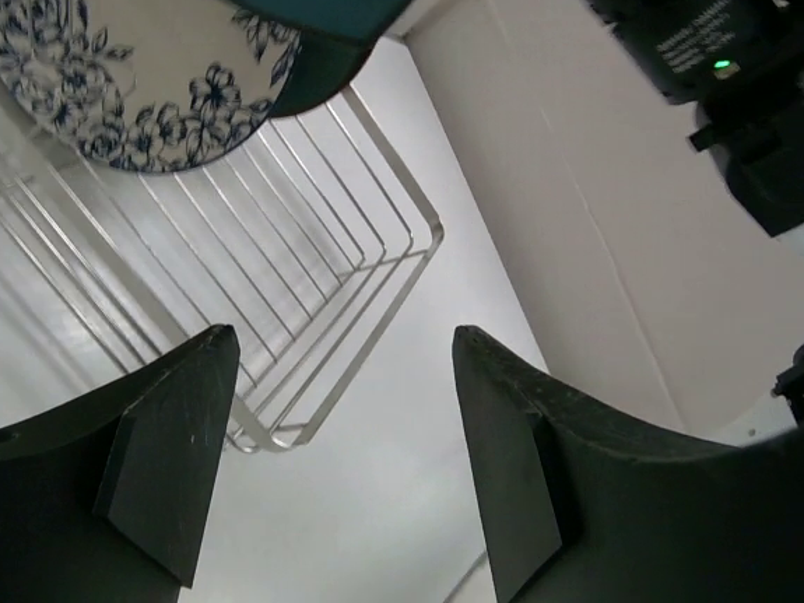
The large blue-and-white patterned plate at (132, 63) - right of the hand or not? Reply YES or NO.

NO

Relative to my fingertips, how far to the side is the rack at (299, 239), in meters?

0.056 m to the left

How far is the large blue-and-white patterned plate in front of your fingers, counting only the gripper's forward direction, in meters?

0.239 m

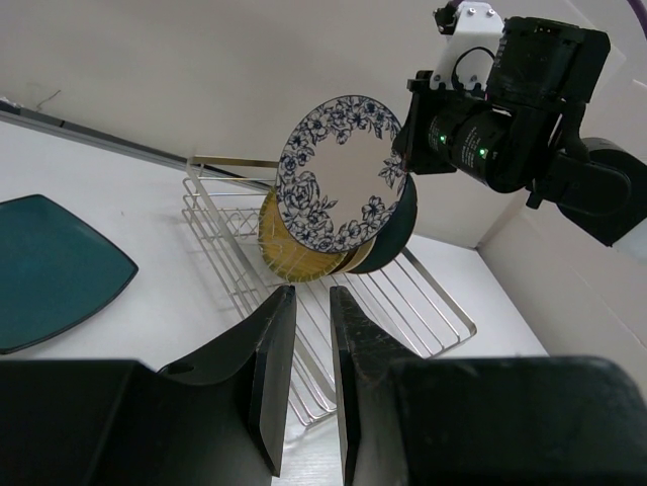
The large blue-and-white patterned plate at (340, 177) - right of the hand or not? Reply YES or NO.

YES

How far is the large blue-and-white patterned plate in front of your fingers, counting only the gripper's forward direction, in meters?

0.328 m

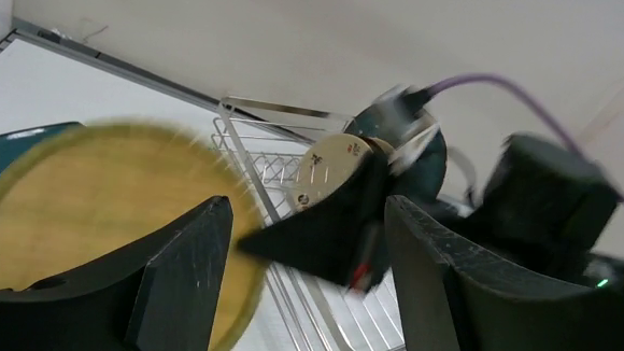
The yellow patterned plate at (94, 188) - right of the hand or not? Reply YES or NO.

NO

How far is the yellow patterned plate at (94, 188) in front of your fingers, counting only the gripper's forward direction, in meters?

0.072 m

